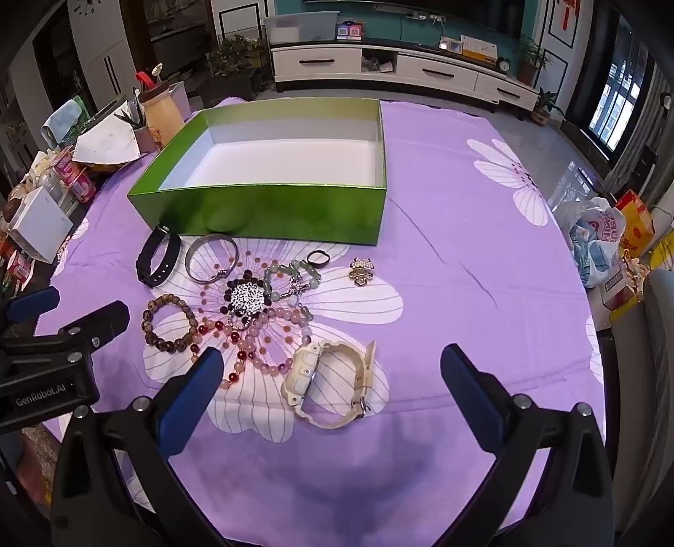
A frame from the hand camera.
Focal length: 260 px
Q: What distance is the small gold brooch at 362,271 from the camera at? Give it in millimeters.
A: 230 millimeters
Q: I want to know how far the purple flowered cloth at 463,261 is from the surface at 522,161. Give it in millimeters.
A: 1547 millimeters
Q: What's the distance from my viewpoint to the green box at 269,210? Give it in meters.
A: 0.223 meters
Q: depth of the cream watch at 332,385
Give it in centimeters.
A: 18.8 centimeters
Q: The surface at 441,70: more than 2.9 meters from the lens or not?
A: No
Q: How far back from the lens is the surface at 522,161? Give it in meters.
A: 1.167 meters
